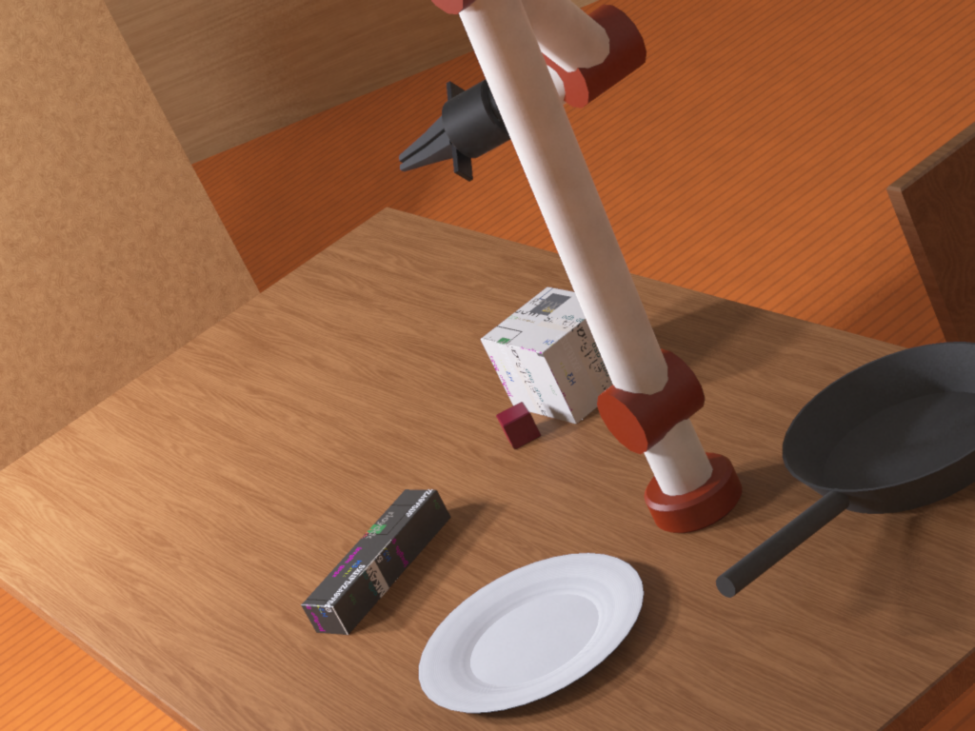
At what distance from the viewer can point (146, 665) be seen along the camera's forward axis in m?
2.587

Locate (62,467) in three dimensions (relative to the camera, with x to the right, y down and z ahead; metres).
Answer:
(-0.553, 0.133, 3.130)

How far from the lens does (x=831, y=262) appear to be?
13.569 ft

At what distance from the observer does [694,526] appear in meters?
2.346

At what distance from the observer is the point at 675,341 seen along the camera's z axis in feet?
8.892

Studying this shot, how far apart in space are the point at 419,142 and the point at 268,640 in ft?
1.785

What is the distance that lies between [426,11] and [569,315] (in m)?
3.287

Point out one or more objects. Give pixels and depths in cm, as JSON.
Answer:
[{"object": "plate", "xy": [530, 632], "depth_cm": 231.5}, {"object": "box", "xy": [549, 357], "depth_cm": 260.7}]

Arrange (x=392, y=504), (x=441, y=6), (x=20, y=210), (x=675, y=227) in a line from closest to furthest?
(x=441, y=6), (x=392, y=504), (x=20, y=210), (x=675, y=227)

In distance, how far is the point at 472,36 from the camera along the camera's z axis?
2.115 metres

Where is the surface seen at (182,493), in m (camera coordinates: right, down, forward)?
(-0.369, 0.155, 2.913)

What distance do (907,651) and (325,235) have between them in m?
3.313

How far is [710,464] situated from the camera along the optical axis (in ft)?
7.797

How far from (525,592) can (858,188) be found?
6.991 feet

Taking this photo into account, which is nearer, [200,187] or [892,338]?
[892,338]

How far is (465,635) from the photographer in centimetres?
235.0

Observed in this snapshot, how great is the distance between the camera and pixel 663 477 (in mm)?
2349

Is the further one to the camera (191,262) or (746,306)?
(191,262)
